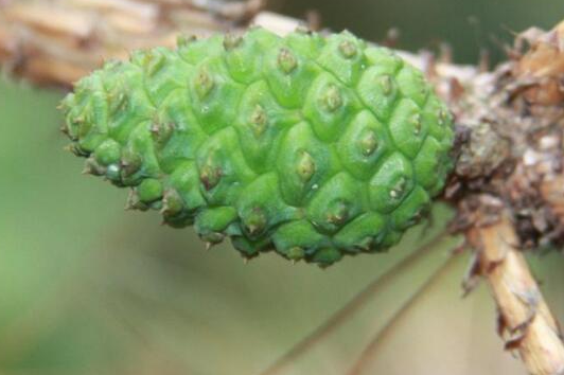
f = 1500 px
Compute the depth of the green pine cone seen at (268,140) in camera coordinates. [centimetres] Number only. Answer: 19.8
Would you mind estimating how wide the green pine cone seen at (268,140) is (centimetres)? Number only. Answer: 2.9
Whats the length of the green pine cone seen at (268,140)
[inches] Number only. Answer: 2.0
